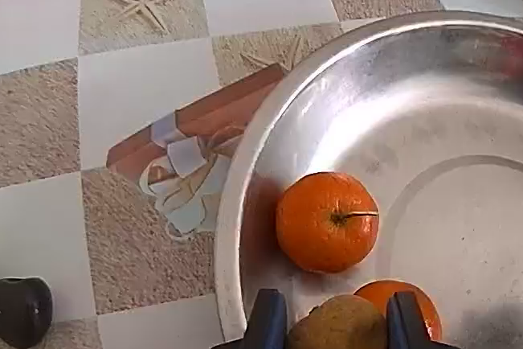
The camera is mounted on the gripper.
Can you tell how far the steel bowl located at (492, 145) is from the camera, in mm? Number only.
230
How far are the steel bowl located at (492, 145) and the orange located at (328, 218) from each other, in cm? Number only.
10.5
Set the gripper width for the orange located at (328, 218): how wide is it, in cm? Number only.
3.6
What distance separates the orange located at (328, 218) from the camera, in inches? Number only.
6.6
